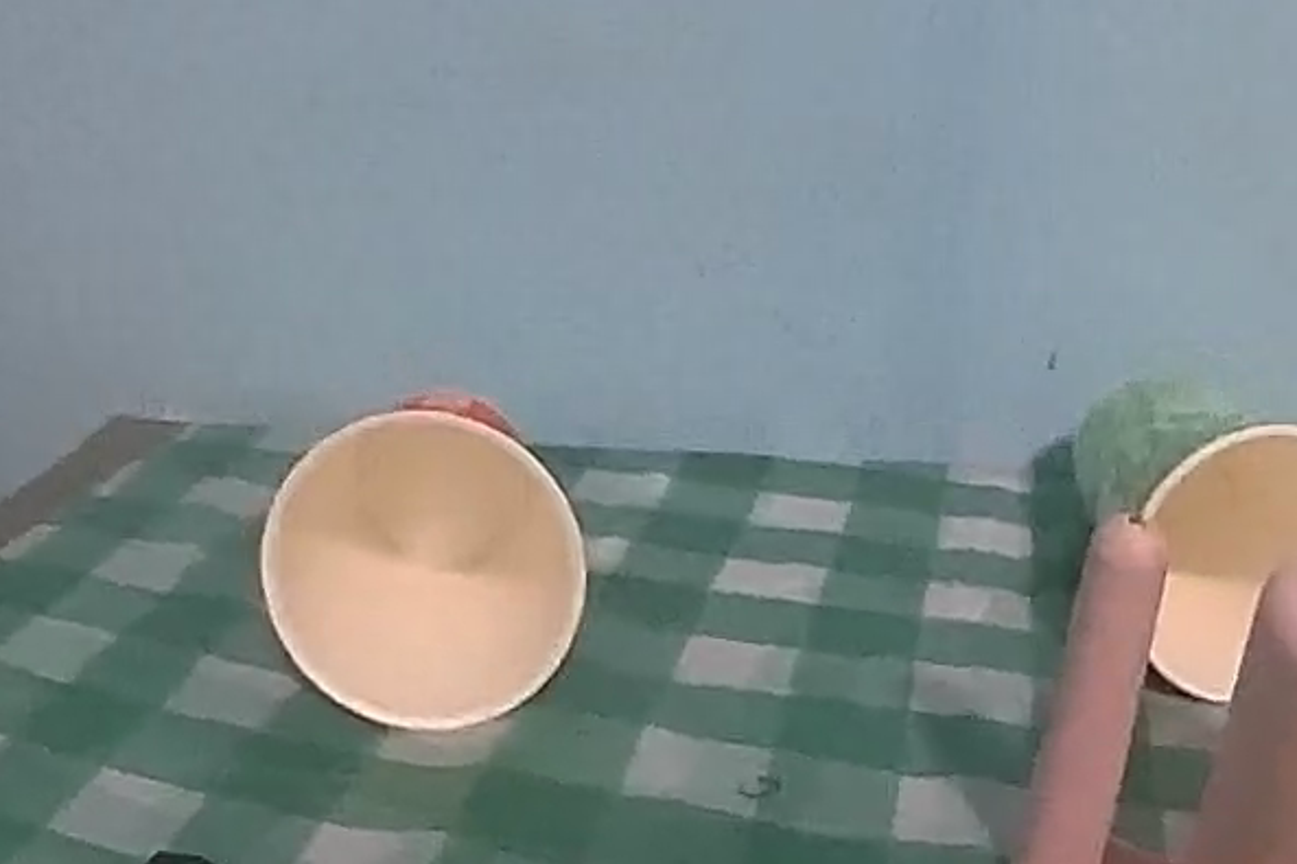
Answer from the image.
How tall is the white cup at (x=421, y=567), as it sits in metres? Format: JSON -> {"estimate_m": 0.077}
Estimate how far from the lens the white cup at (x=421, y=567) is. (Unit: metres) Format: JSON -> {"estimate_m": 0.385}
